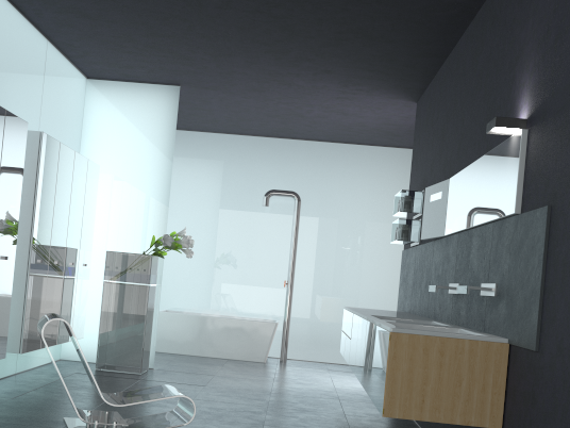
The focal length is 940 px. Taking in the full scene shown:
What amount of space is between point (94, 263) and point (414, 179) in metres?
4.31

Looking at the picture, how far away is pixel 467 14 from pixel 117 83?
561 centimetres

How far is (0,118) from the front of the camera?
26.1ft

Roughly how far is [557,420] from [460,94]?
4.67m

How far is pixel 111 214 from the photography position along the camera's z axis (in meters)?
12.5

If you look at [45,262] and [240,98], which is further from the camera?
[240,98]

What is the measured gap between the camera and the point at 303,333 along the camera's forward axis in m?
16.1

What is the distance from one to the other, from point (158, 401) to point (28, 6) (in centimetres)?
413

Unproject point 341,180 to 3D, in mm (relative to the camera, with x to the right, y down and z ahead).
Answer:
(965, -567, 16306)

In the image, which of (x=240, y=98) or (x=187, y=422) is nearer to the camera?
(x=187, y=422)

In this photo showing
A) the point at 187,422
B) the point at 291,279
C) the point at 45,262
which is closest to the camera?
the point at 187,422

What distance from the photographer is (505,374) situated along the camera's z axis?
587cm

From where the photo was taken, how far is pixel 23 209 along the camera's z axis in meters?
9.23

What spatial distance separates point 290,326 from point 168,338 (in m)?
2.28

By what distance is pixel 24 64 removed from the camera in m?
9.82

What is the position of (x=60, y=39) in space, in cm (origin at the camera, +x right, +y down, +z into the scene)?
(-253, -196, 1059)

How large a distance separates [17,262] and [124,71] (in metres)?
3.69

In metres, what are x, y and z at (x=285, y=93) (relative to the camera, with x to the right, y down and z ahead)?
(0.00, -1.58, 12.55)

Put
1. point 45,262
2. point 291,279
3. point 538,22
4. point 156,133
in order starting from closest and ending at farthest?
point 538,22 < point 45,262 < point 156,133 < point 291,279

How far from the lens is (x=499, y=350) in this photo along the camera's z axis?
5.88 m

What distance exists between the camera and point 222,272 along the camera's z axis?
1621 centimetres

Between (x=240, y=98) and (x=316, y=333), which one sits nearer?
(x=240, y=98)

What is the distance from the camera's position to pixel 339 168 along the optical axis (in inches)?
642
